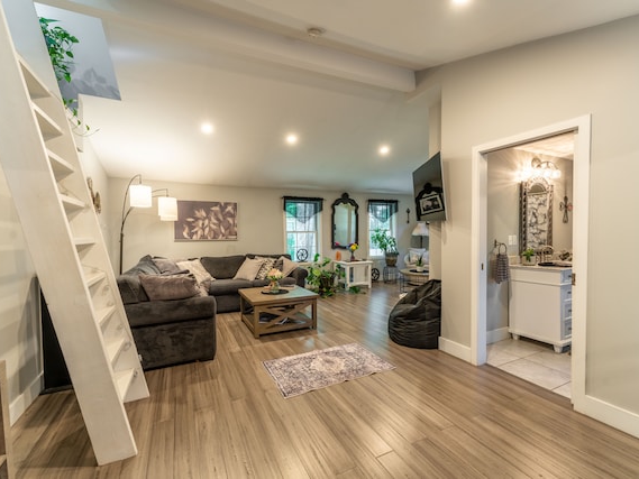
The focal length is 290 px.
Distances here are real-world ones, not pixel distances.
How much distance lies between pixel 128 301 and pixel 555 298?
13.7 ft

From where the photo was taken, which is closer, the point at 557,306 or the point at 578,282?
the point at 578,282

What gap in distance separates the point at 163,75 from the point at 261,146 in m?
1.76

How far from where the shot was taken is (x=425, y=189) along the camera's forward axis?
10.5 feet

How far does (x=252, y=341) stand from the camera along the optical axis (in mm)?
3376

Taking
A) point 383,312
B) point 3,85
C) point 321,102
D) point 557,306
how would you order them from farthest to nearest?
point 383,312 > point 321,102 > point 557,306 > point 3,85

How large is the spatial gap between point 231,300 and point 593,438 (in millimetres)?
4303

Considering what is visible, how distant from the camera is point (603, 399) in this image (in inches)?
75.4

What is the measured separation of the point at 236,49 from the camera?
2474mm

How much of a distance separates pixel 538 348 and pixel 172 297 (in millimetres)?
3812

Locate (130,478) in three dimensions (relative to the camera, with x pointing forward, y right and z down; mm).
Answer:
(1471, -961, 1218)

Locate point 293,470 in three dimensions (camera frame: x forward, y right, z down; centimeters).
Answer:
(153, -14, 122)

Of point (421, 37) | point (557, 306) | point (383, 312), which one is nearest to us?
point (421, 37)

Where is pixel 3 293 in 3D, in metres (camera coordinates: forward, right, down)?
(1.89, -2.07, 0.35)

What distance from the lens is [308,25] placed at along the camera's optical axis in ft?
7.16

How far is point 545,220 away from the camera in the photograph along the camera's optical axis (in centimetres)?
362

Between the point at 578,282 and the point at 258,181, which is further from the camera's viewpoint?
the point at 258,181

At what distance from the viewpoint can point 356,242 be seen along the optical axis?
730cm

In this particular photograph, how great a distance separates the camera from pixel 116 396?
156 cm

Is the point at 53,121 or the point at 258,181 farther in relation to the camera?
the point at 258,181

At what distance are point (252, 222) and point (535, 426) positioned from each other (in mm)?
5463

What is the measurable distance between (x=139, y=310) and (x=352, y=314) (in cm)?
286

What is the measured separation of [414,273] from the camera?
5445 millimetres
